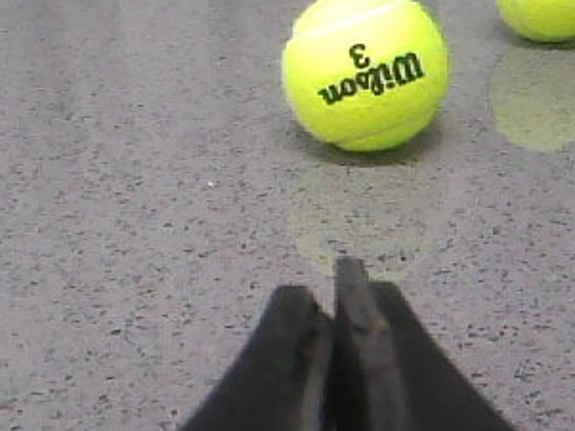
The spot at pixel <197, 178> appears at a camera distance of 37.4cm.
The depth of the spot at pixel <470, 414> is 8.7cm.
The spot at pixel <142, 0> has a depth from the camera of 62.6cm.
The spot at pixel <234, 92> lies at roughly 45.9cm from the camera.
